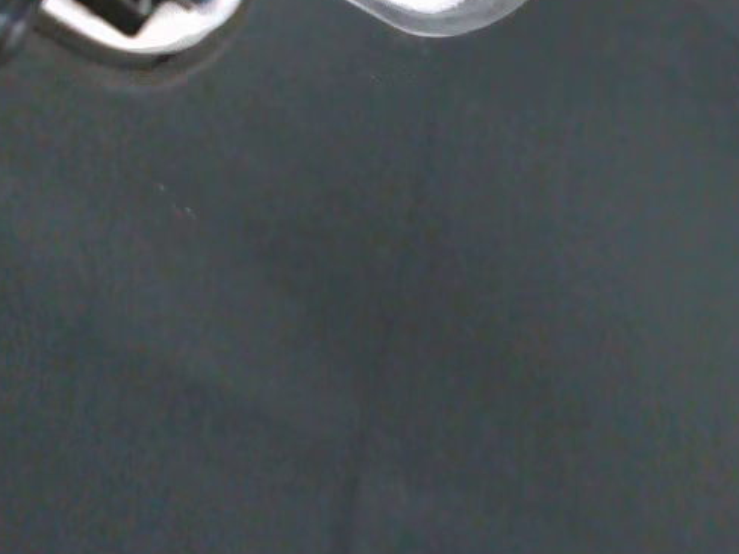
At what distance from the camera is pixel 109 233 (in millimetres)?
330

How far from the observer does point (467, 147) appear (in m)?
0.463

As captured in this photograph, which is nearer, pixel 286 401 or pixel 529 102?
pixel 286 401

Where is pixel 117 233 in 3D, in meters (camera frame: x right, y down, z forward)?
(-0.091, -0.016, 0.331)

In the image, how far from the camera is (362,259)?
397mm

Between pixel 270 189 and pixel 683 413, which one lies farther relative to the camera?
pixel 683 413

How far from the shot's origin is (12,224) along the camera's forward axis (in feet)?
1.016

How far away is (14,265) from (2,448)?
0.061m

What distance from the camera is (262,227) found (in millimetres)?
371

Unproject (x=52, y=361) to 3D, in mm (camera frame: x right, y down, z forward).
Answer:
(-104, 28, 302)

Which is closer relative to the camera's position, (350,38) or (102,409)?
(102,409)

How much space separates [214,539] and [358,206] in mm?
158

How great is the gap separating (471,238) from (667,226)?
0.161 meters

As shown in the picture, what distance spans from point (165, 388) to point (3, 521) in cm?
6.9

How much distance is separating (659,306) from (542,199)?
94 mm

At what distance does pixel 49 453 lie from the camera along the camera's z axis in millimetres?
292

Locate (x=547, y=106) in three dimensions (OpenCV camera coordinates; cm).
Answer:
(9.8, -9.4, 51.5)

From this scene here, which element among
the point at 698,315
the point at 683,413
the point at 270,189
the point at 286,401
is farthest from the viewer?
the point at 698,315

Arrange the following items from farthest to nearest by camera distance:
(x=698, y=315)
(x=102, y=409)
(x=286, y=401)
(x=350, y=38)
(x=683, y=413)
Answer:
(x=698, y=315), (x=683, y=413), (x=350, y=38), (x=286, y=401), (x=102, y=409)

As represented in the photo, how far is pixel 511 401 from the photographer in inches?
16.59

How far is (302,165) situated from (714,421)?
0.897 ft

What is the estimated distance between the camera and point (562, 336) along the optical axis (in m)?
0.458

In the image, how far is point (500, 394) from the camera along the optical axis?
1.375ft
